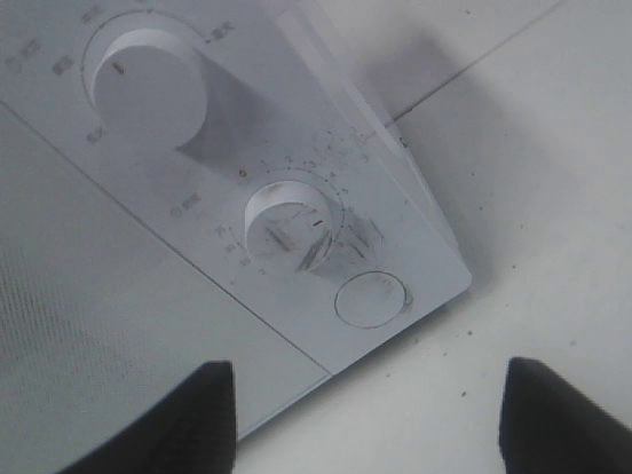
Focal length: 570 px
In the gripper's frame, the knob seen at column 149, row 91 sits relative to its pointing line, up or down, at 54 millimeters up.
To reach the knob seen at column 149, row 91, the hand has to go left.
